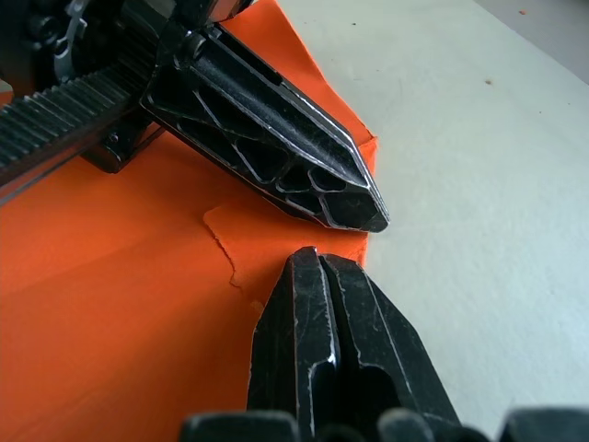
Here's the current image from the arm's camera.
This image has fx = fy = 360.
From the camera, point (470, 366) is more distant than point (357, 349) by 3.5 centimeters.
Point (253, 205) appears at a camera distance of 11.7 centimeters.
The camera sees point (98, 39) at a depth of 8.7 centimeters.
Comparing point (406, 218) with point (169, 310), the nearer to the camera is point (169, 310).
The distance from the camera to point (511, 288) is 11.2 centimeters.
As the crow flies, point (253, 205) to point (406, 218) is 5.2 centimeters.
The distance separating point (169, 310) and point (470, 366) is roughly 8.2 centimeters.
